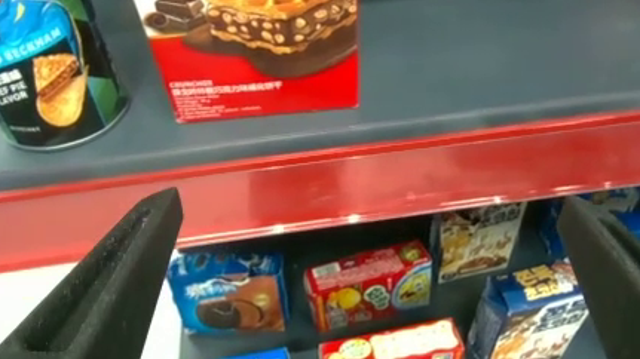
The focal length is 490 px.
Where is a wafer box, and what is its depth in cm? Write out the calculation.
Pixel: (250, 24)
Edge pixels: (149, 43), (357, 43)
Size in the image = 357 - 149 = 208 px
Actual size ≈ 9.4 cm
Distance = focal length * actual size / size in the image = 490 * 9.4 / 208 = 22.1 cm
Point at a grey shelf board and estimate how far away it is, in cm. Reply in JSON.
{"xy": [554, 43], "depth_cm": 28.6}
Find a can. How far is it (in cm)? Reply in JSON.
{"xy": [6, 15], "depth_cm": 19.6}
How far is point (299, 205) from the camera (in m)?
0.245
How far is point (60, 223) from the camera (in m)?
0.235
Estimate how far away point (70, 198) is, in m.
0.231
